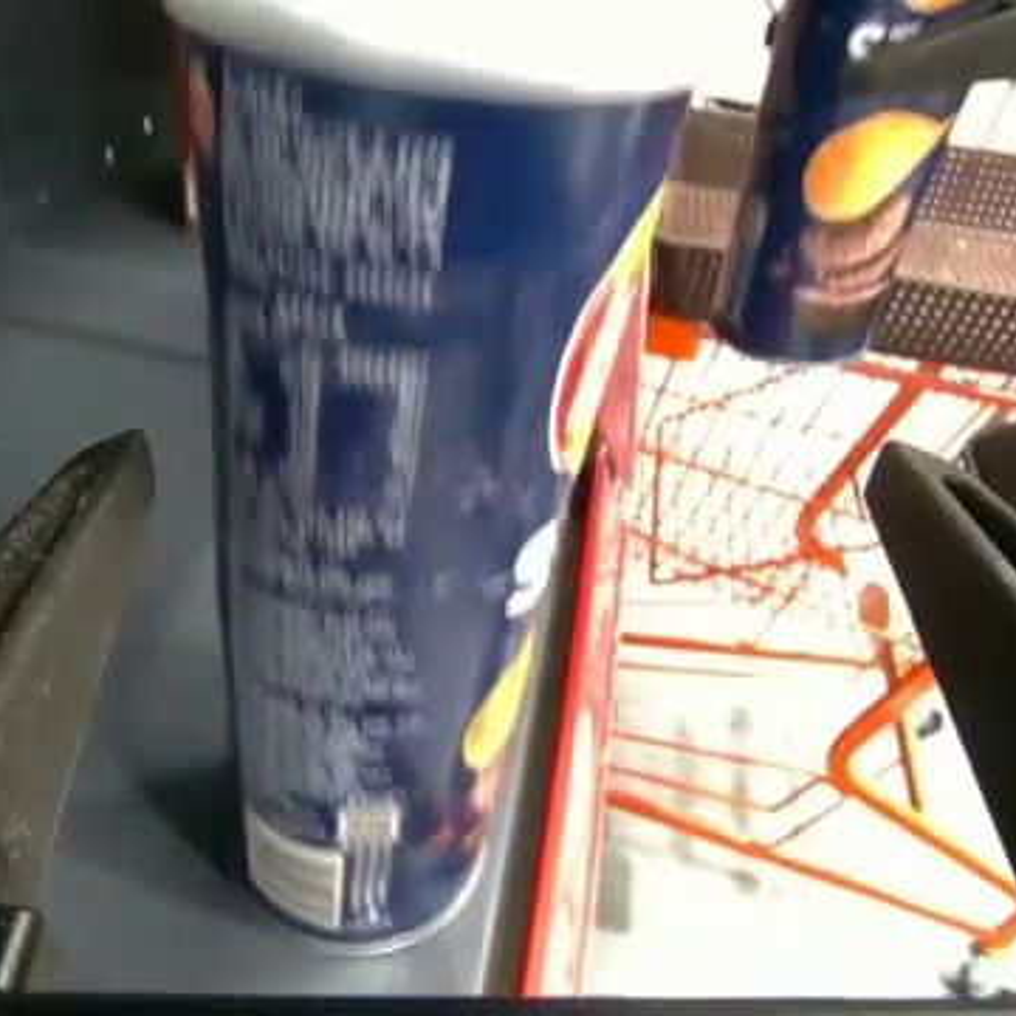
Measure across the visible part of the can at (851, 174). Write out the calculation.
Physical size ≈ 6.5 cm
Edge pixels: (752, 153), (923, 190)
Size in the image = √((923 − 752)² + (190 − 153)²) = 175 px
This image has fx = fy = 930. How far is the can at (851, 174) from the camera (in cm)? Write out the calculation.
Depth = focal length × physical size / size in the image = 930 × 6.5 / 175 = 34.5 cm
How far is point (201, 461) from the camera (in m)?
0.367
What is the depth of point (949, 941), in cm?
134.7
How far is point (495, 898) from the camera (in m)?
0.245
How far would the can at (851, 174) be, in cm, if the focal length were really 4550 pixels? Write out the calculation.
Depth = focal length × physical size / size in the image = 4550 × 6.5 / 175 = 169.0 cm
